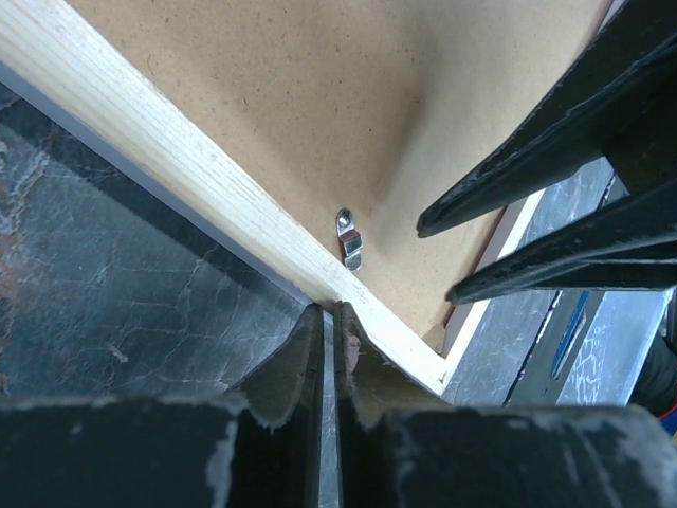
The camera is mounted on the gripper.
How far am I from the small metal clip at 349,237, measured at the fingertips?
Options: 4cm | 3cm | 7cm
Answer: 3cm
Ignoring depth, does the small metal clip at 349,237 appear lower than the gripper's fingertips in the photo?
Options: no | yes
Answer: no
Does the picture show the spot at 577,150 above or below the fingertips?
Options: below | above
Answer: above
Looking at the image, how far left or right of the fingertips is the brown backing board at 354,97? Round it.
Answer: right by 1cm
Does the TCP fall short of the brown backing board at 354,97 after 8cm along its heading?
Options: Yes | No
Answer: No
